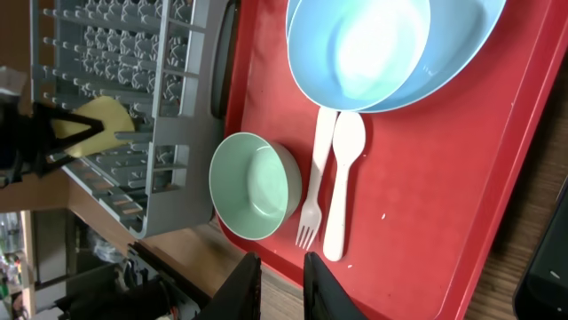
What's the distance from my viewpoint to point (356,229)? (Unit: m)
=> The depth is 0.292 meters.
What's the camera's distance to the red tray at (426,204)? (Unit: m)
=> Approximately 0.251 meters.
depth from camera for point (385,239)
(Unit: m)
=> Roughly 0.275 meters.
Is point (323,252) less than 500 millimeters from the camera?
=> yep
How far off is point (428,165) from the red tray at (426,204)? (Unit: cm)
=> 3.4 centimeters or so.
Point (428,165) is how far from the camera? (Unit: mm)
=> Looks like 247 millimeters.
